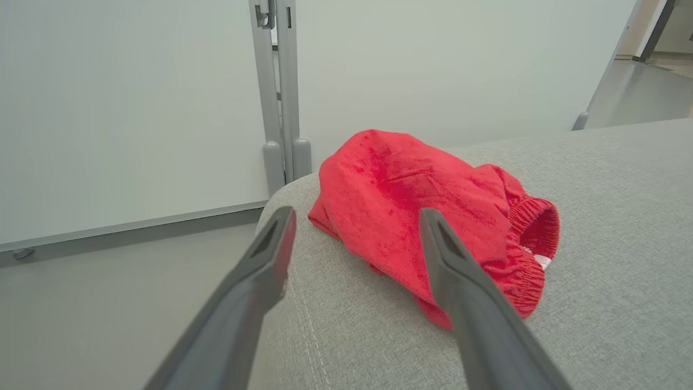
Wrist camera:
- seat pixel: x=637, y=249
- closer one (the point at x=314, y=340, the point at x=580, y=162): point at x=314, y=340
